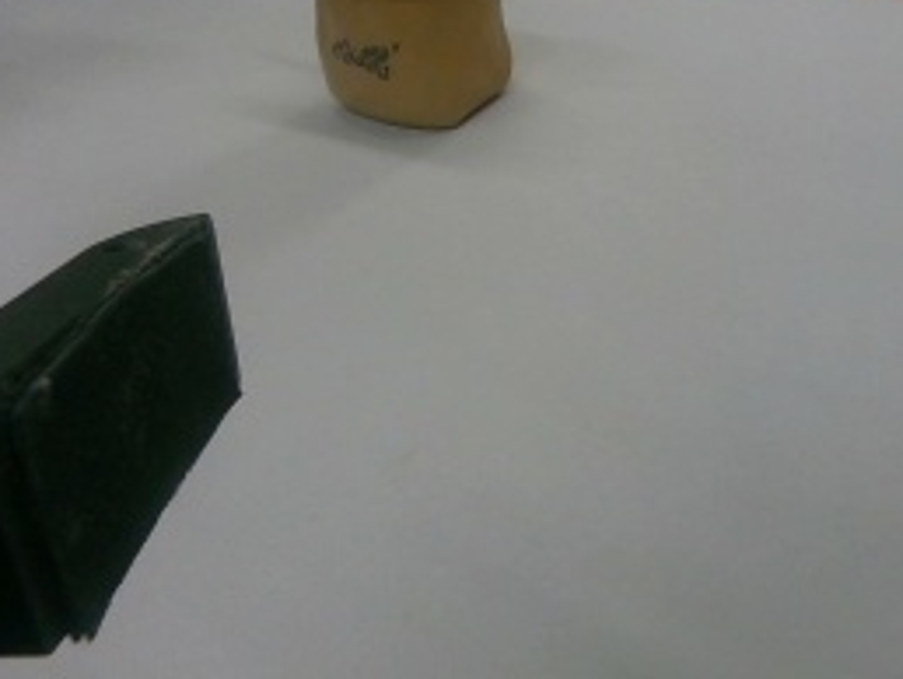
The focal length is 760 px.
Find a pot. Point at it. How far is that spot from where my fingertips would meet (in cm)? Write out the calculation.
Where the fingertips would meet: pixel (615, 303), depth ≈ 11.2 cm
Pot: pixel (411, 12), depth ≈ 29.8 cm
Ahead = object depth - fingertip depth = 29.8 - 11.2 = 18.6 cm
Right of the fingertips ≈ -6.5 cm
Down from the fingertips ≈ -10.3 cm
Straight-line distance = sqrt(ahead^2 + right^2 + down^2) = sqrt(18.6^2 + (-6.5)^2 + (-10.3)^2) = 22.2 cm
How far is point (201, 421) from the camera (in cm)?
8.3
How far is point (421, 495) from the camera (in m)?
0.18
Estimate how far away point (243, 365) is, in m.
0.22
